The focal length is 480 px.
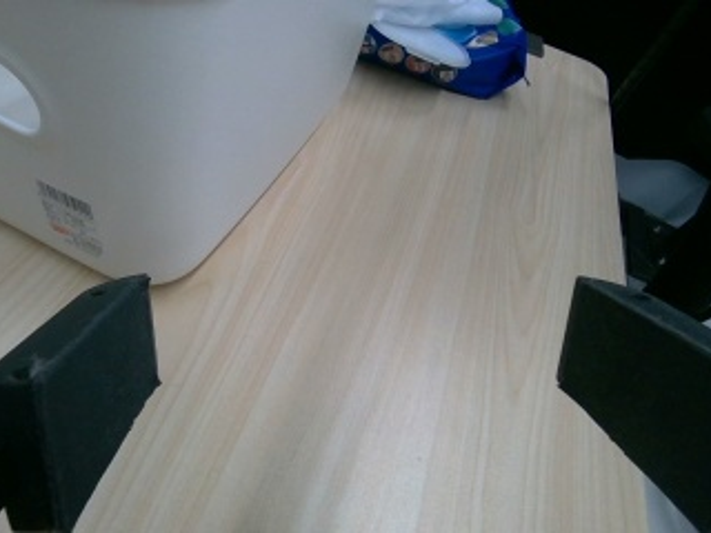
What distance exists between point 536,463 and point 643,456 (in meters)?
0.169

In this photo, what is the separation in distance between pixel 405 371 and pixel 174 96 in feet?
0.543

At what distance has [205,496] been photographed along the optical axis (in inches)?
7.25

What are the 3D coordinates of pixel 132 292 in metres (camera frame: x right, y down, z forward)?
(-0.041, 0.005, 0.085)

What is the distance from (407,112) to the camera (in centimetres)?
38.7

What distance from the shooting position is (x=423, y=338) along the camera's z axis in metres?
0.259

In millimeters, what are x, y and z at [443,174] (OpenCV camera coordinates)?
(62, -66, 351)

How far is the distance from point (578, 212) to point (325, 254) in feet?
0.670

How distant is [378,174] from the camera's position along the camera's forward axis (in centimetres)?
33.1

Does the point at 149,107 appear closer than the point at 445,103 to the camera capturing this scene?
Yes

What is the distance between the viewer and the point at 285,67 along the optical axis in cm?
21.9

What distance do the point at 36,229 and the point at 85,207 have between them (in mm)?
51

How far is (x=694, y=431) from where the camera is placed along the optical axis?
0.073 m

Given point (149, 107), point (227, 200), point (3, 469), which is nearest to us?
point (3, 469)

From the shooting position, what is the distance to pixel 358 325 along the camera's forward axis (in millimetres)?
253

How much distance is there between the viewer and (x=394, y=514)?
20.2cm

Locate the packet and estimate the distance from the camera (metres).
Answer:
(449, 49), 0.378 metres

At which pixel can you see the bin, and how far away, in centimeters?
[156, 134], 15.3 centimeters

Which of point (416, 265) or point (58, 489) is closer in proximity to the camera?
point (58, 489)
